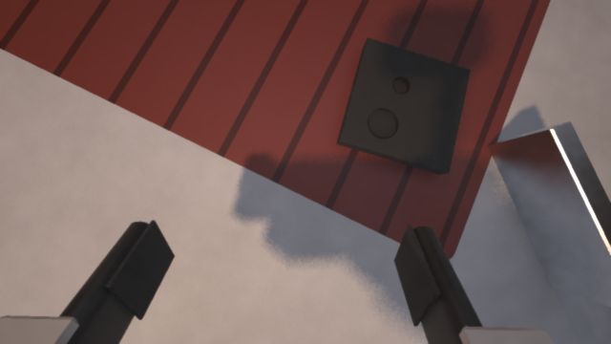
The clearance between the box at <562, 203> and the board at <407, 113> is 3 cm.
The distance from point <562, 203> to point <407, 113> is 9 cm.
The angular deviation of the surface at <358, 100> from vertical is 90 deg.
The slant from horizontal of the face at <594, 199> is 0 deg.
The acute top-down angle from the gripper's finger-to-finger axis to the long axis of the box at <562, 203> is 68 deg.
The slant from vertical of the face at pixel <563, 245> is 0 deg.
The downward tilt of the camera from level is 83 deg.
